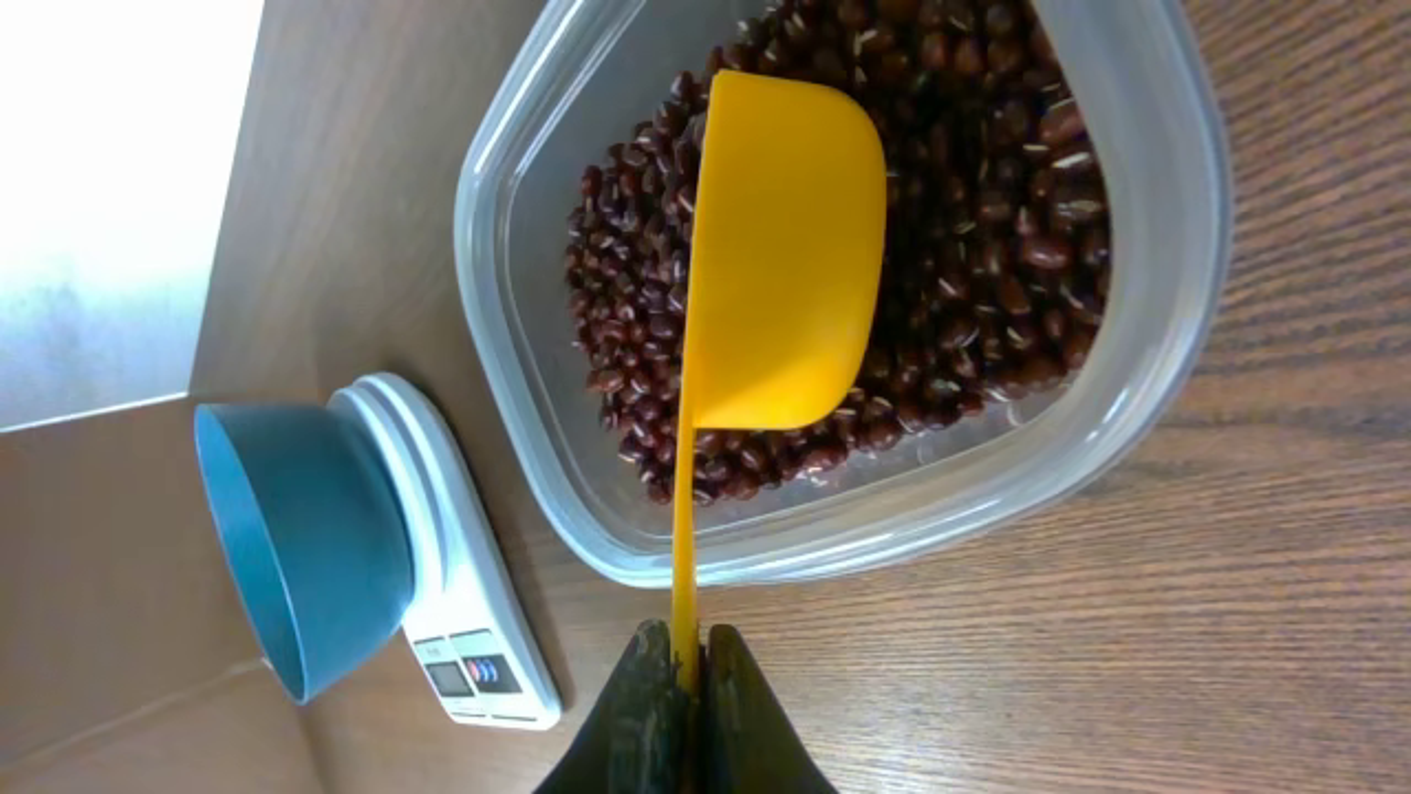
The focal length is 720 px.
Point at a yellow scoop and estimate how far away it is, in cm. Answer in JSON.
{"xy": [790, 188], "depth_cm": 12.0}
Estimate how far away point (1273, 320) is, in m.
0.130
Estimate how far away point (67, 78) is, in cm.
46.4
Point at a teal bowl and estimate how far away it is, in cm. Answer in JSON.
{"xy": [300, 497], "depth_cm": 33.6}
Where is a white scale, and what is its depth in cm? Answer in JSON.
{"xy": [464, 620], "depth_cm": 39.7}
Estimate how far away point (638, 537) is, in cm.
17.4
